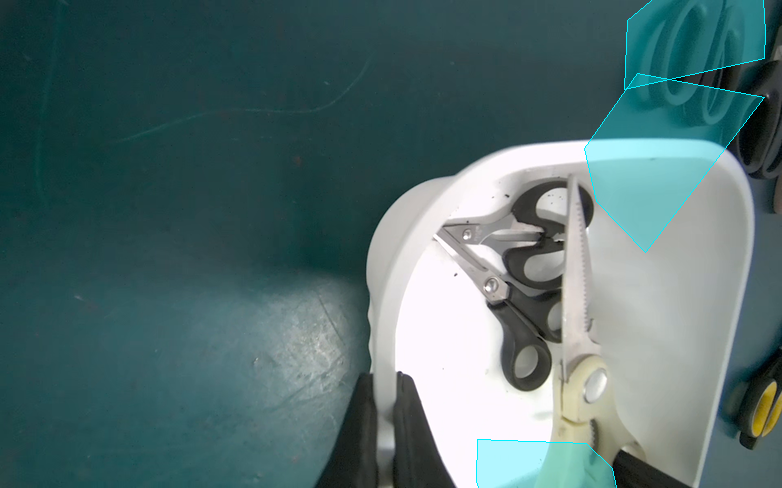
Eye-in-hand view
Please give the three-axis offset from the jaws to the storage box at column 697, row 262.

right by 137 mm, up by 24 mm and forward by 40 mm

